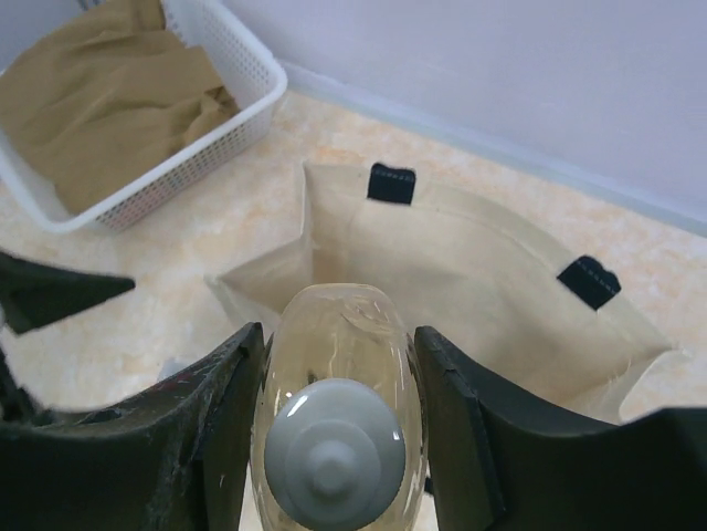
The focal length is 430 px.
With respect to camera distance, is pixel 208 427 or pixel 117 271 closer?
pixel 208 427

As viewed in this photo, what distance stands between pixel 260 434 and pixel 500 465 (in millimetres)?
78

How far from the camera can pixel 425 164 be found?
2.060 feet

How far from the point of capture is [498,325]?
0.450 m

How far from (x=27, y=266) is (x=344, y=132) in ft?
1.568

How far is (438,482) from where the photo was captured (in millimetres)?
110

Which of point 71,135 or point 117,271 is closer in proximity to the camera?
point 71,135

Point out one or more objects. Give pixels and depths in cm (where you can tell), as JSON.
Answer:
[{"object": "clear bottle", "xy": [337, 365]}, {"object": "tub", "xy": [238, 105]}, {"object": "open canvas bag", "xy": [475, 277], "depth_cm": 42.9}]

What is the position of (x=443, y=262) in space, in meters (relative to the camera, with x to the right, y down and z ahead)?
(0.087, -0.006, 0.420)

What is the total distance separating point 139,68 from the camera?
545 millimetres

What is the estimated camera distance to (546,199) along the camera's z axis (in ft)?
1.992

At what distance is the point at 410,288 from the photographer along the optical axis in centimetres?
46.2

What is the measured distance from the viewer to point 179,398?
8.2cm

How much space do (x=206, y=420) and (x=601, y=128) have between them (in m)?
0.616

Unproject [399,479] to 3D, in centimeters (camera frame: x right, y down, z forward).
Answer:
(1.1, 5.0, 10.2)

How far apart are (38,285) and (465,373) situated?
0.886ft

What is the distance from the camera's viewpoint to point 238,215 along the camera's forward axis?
60.0 centimetres
